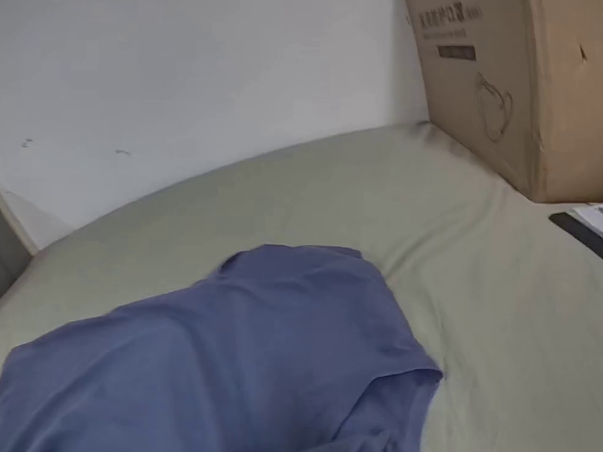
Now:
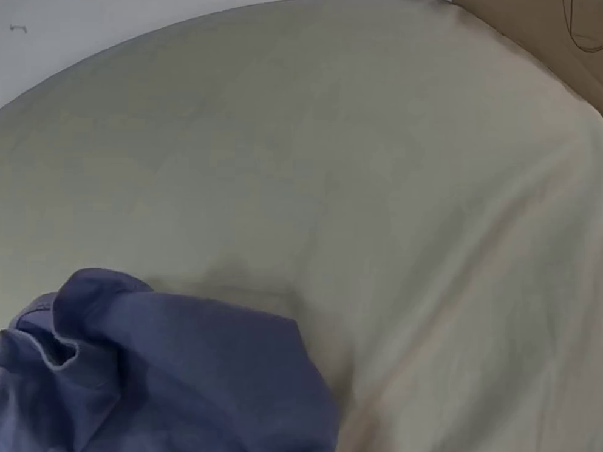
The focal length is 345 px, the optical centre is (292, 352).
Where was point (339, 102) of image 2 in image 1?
[354, 213]
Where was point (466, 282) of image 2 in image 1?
[402, 268]
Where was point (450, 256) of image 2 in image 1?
[396, 261]
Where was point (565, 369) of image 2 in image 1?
[444, 285]
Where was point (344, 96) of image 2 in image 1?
[356, 209]
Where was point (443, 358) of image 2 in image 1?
[393, 288]
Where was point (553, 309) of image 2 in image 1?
[439, 270]
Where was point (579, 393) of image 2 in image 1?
[450, 291]
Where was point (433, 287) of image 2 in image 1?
[389, 271]
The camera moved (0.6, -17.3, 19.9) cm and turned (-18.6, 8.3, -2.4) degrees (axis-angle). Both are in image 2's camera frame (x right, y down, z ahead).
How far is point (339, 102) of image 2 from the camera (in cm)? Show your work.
Match in image 1: (354, 213)
Lens distortion: too large to triangulate
Depth by eye ≈ 19.5 cm
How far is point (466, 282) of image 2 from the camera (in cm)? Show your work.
Match in image 1: (402, 268)
Lens distortion: too large to triangulate
Depth by eye ≈ 12.7 cm
